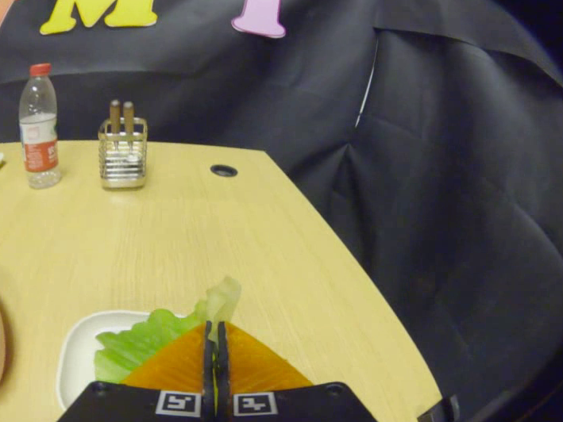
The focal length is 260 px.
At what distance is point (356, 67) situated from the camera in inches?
28.19

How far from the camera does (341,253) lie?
0.39 m

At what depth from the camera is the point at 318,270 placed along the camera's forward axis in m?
0.34

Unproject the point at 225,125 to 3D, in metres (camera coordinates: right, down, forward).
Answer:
(-0.164, -0.305, 0.740)

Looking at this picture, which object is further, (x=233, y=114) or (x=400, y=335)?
(x=233, y=114)

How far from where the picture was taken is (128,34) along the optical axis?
1.411 feet

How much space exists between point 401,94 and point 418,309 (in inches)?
28.32

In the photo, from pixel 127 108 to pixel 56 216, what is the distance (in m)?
0.20

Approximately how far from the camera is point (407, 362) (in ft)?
0.72

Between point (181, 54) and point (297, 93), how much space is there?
383 mm

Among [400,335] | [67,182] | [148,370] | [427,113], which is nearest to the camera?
[148,370]

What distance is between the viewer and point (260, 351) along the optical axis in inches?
4.14

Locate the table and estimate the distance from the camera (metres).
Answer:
(156, 240), 0.288 metres

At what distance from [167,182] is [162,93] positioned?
0.39 metres

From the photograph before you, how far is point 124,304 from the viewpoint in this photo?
0.20 metres

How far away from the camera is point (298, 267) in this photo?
1.085ft

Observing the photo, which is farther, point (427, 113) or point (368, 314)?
point (427, 113)

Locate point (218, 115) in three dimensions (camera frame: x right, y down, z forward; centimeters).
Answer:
(-17.8, -33.5, 71.0)
